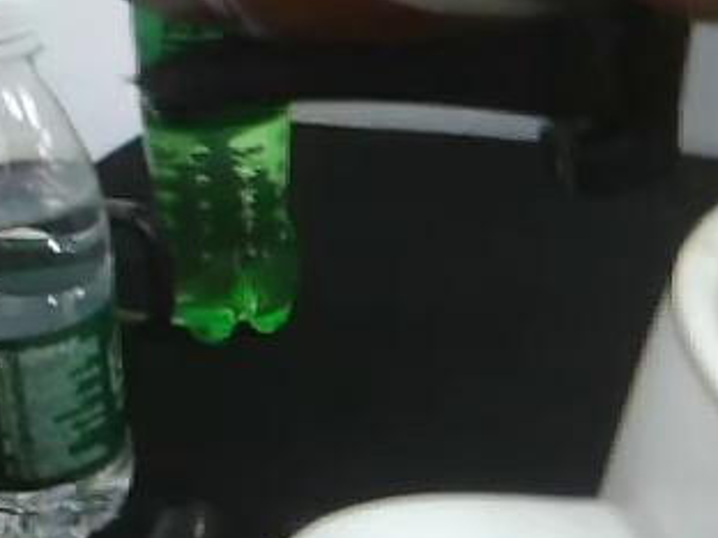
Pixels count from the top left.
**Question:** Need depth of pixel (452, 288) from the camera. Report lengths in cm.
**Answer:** About 51.0 cm.

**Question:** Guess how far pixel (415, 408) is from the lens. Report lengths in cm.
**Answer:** About 42.2 cm.

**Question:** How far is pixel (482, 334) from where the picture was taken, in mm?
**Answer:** About 474 mm.

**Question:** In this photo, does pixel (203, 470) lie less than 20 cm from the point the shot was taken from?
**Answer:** No.

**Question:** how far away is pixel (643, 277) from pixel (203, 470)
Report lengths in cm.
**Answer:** About 23.3 cm.

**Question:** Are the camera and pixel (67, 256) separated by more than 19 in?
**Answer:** No.

